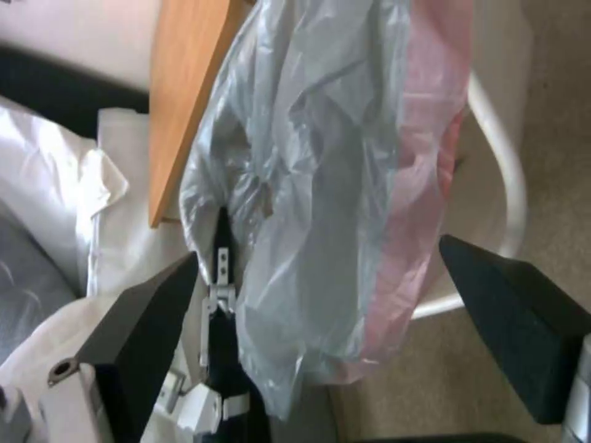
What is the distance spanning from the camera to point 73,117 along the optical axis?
650 millimetres

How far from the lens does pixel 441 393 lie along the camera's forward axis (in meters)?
0.53

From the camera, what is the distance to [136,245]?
58.4 cm

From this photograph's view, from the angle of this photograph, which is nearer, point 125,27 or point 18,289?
point 18,289

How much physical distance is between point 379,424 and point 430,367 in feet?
0.53

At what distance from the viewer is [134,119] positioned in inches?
27.97

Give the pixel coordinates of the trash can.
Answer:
[514,185]

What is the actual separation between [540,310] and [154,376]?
0.355 feet

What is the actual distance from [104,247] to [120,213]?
58 mm

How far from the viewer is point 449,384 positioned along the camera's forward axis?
0.52 m

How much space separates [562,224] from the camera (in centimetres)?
41.8

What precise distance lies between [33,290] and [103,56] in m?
0.39

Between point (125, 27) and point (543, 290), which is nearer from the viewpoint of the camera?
point (543, 290)

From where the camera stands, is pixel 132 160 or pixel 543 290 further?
pixel 132 160

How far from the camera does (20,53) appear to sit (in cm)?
60.7

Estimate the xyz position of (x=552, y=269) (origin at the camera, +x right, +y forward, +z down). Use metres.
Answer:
(0.367, 0.425, 0.050)

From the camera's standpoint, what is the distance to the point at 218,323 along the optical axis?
10.87 inches

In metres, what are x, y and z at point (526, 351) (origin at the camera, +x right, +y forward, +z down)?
(0.062, 0.080, 0.026)
